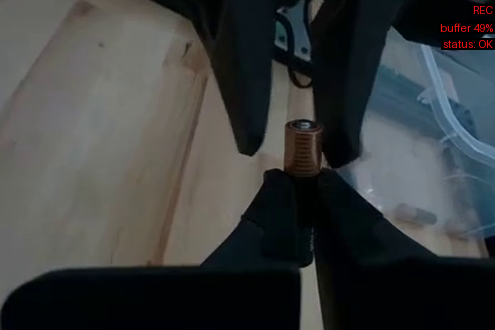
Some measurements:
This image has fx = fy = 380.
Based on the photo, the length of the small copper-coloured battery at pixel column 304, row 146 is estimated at 15 mm.
